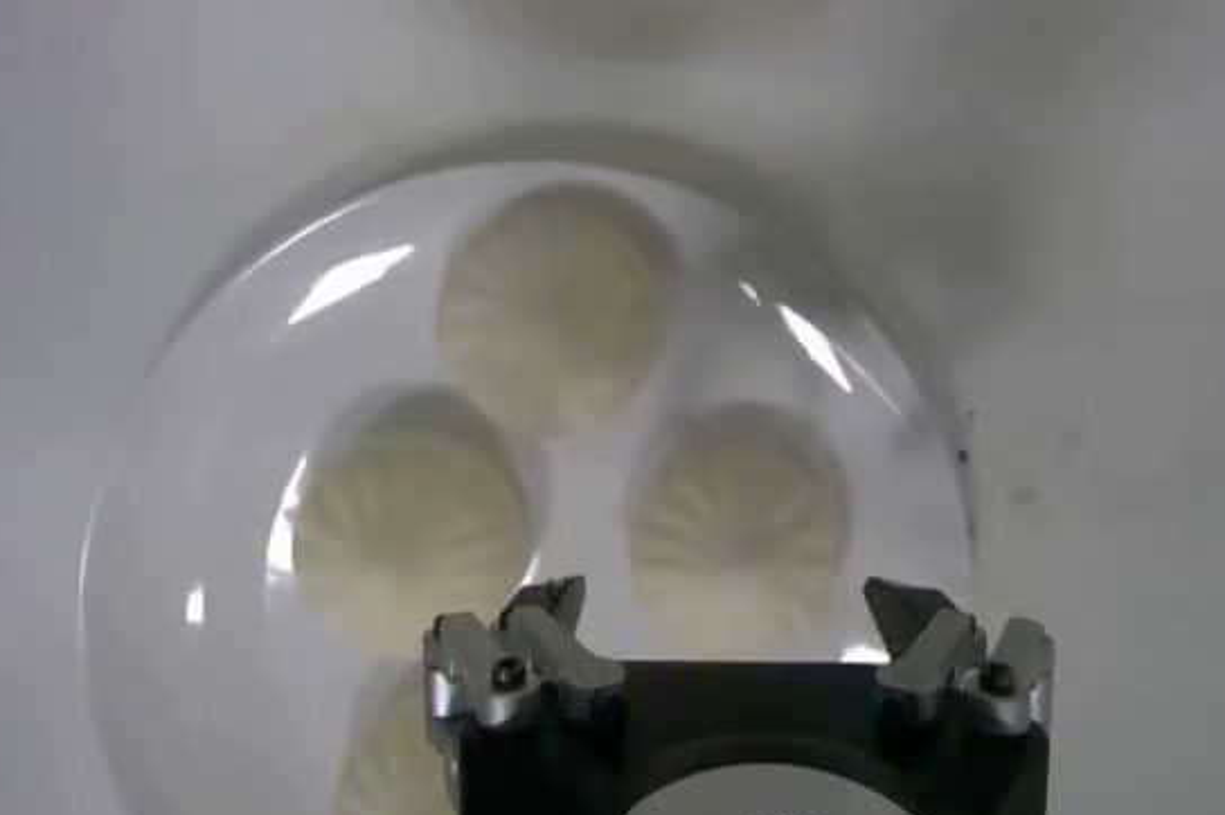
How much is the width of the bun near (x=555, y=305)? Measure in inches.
It measures about 3.1 in.
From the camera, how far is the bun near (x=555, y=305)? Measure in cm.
The camera is 26.4 cm from the bun near (x=555, y=305).
